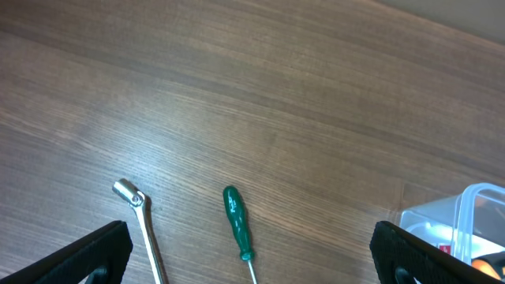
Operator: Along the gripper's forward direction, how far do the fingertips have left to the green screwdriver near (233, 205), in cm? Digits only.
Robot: 13.3
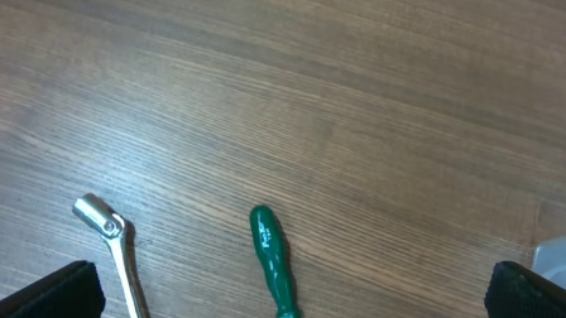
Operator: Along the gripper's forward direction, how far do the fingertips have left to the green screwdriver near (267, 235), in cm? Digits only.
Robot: 13.2
